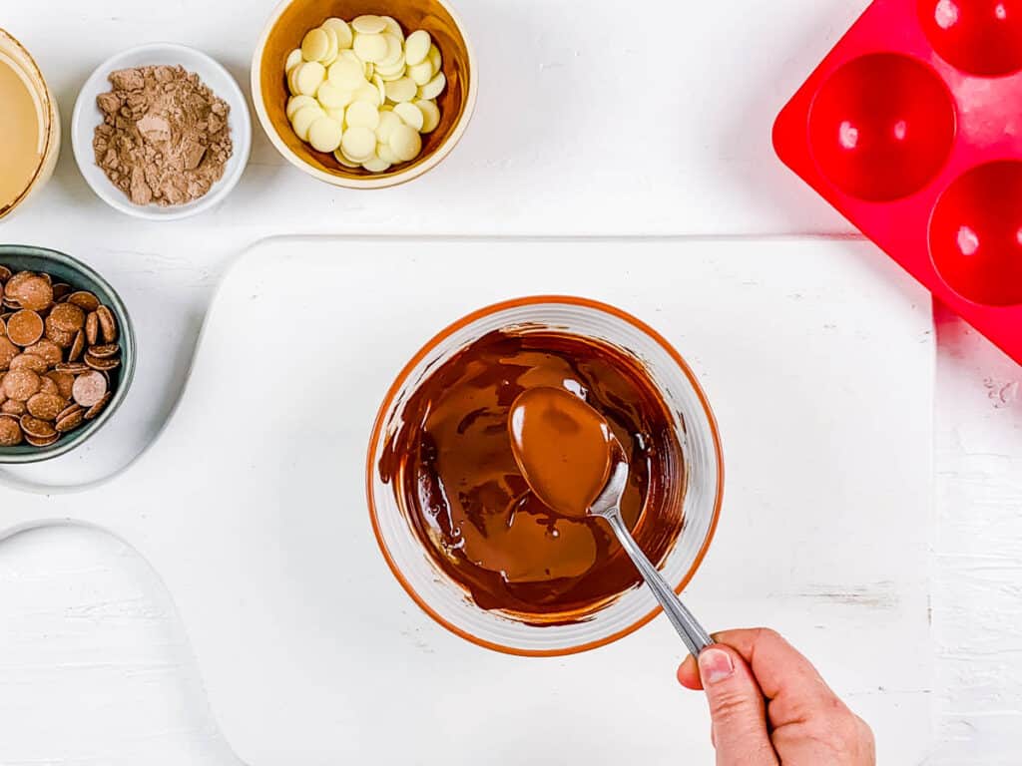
Could you estimate how far the surface at (78, 46) is from the camera, in mm? Answer in a sentence. -> The distance from the camera to the surface at (78, 46) comes out to 740 mm.
How far is the metal spoon at (580, 473) from where the picture was taken, in mm? Answer in a sentence. -> From the lens, the metal spoon at (580, 473) is about 659 mm away.
How much distance separates the camera from the bowl of powder at (161, 131), in mm? Answer in a sentence. -> The camera depth at the bowl of powder at (161, 131) is 719 mm.
